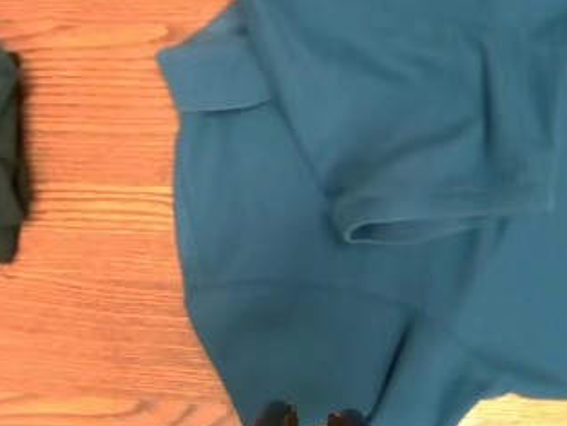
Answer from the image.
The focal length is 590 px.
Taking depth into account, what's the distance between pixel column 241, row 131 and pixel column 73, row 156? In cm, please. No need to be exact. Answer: About 13cm.
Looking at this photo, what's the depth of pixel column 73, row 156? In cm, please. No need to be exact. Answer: About 46cm.
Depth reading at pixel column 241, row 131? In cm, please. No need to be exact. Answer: About 44cm.
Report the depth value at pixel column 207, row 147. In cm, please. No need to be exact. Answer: About 45cm.
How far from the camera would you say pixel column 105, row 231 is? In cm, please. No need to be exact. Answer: About 45cm.
